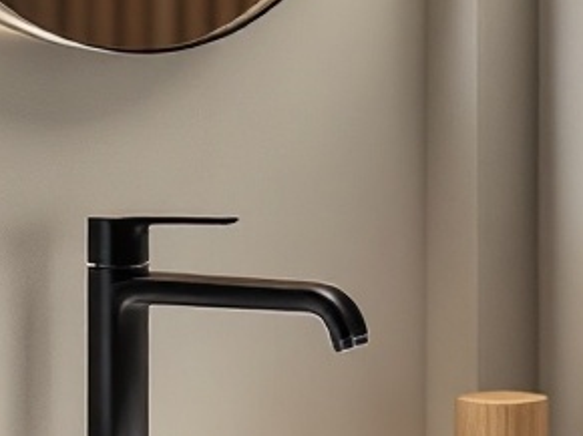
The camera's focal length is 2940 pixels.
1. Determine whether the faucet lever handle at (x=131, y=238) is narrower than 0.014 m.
Nope
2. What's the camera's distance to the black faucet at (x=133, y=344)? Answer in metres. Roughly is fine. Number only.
1.6
